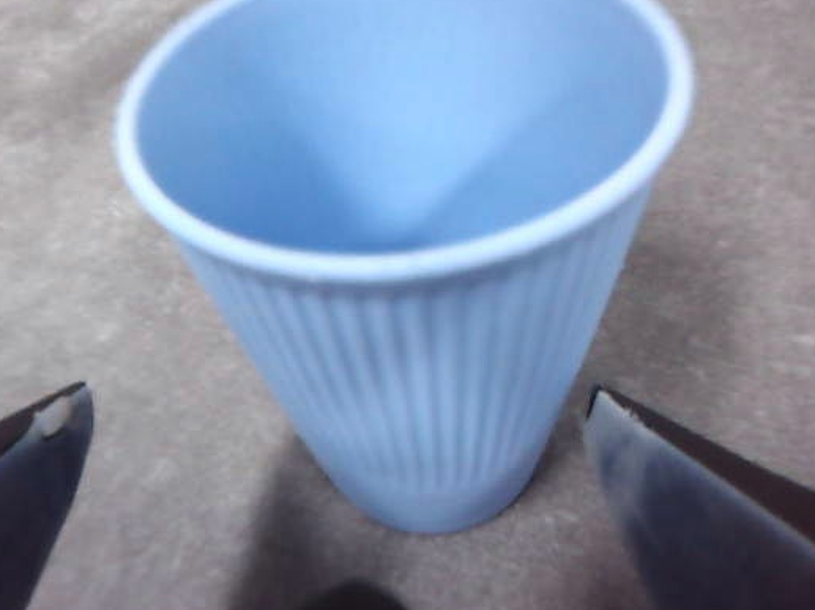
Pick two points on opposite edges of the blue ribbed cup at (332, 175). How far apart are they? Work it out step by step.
Actual size ≈ 8.0 cm
Edge pixels: (128, 86), (607, 295)
Size in the image = √((607 − 128)² + (295 − 86)²) = 523 px
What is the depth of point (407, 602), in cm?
15.5
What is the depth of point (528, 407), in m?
0.121
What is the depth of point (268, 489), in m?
0.177
